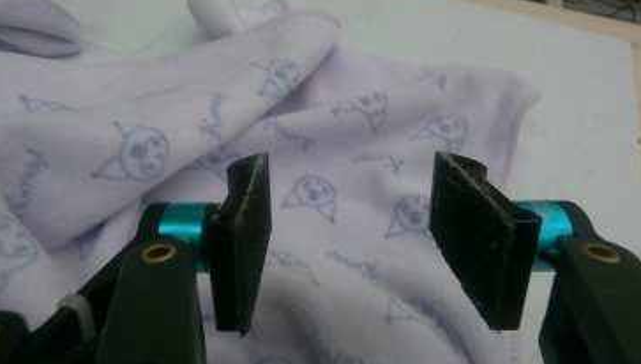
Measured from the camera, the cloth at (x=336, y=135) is 20.7 centimeters away.
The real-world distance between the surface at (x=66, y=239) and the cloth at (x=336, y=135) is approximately 13.6 centimeters.
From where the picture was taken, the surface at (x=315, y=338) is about 14.8 centimeters away.
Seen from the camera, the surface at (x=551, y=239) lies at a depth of 7.6 centimeters.
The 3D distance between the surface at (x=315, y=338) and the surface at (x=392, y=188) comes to 8.8 centimeters.
